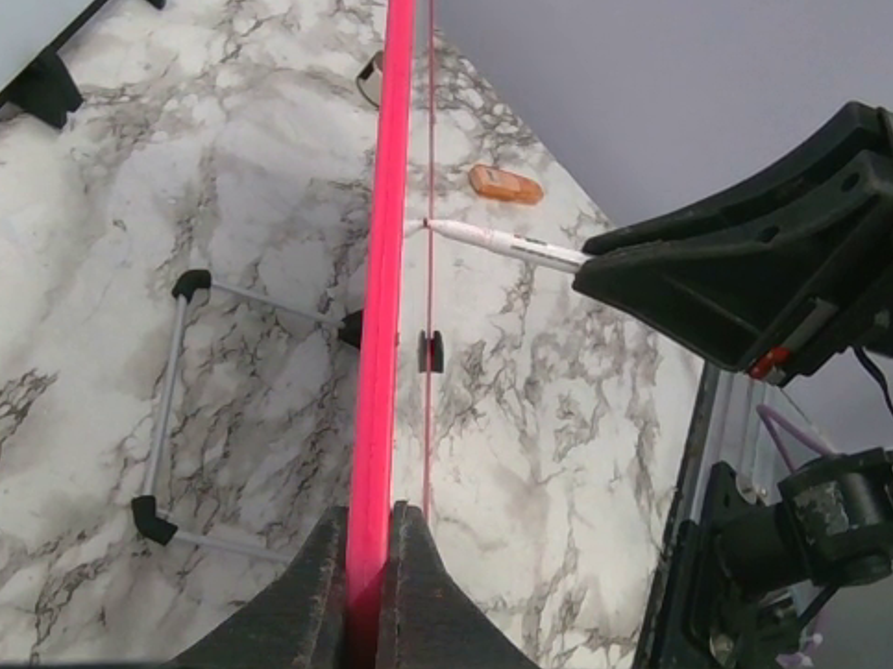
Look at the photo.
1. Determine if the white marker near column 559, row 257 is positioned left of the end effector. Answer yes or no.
No.
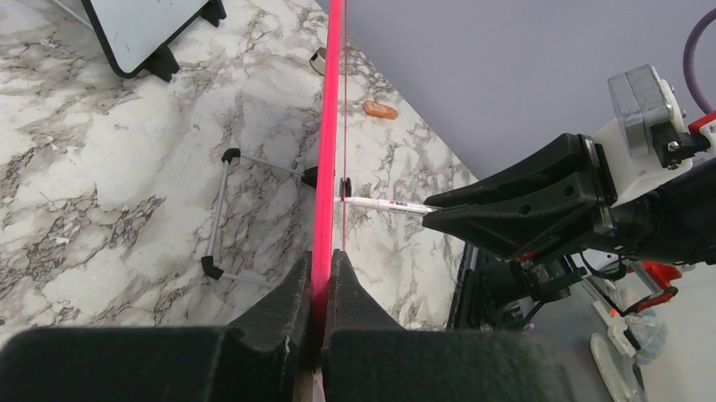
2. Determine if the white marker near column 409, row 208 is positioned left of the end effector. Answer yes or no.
No.
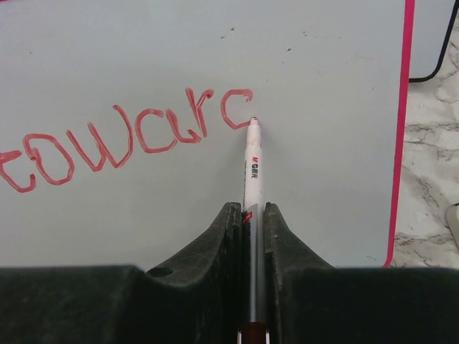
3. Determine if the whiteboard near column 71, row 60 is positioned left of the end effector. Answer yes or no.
Yes.
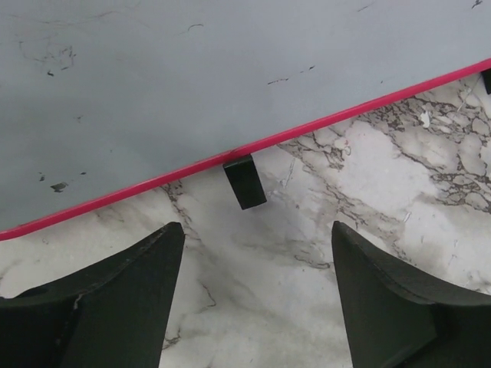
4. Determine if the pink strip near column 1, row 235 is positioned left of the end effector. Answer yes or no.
Yes.
